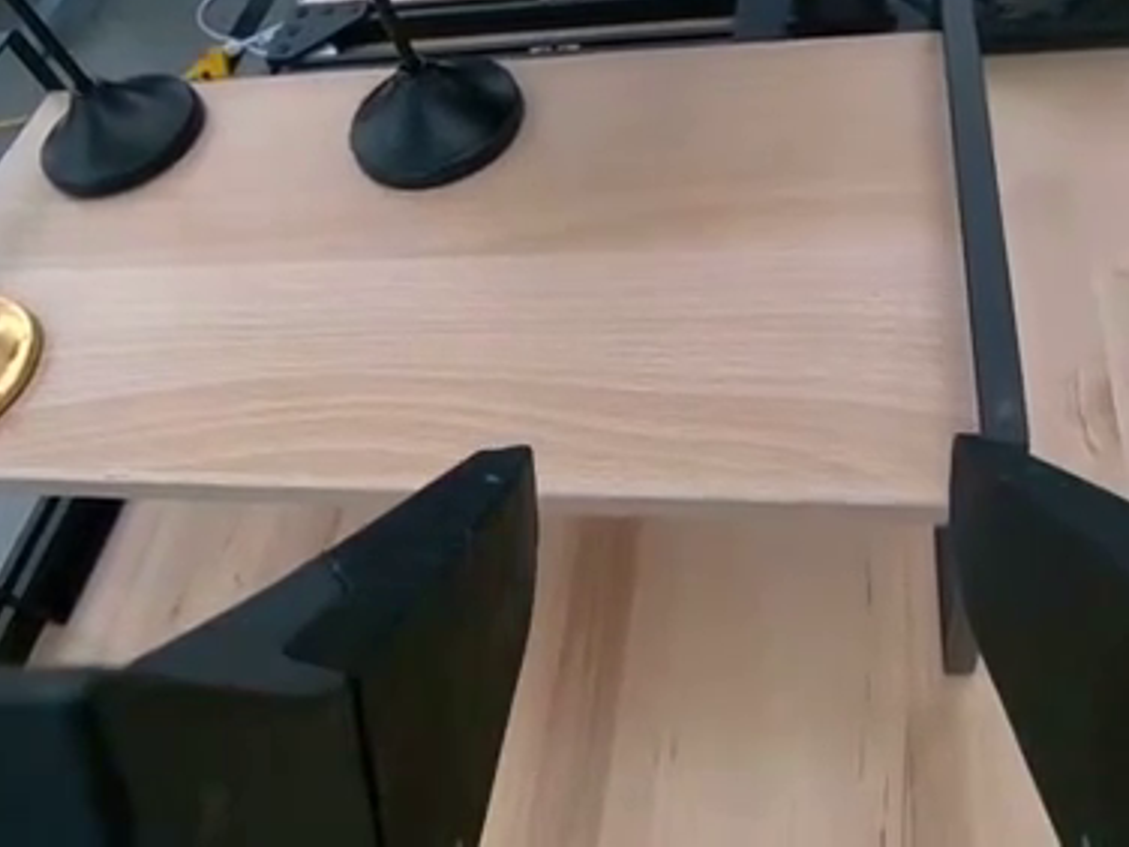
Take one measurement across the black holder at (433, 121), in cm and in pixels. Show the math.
Physical size ≈ 5.4 cm
Edges: (382, 82), (522, 99)
Size in pixels = √((522 - 382)² + (99 - 82)²) = 141 px
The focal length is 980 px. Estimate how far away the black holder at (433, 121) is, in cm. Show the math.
Distance = focal length × physical size / size in pixels = 980 × 5.4 / 141 = 37.5 cm
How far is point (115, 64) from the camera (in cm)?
229.3
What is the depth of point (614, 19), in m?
0.628
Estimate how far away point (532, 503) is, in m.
0.098
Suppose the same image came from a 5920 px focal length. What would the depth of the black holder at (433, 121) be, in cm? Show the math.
Distance = focal length × physical size / size in pixels = 5920 × 5.4 / 141 = 226.7 cm
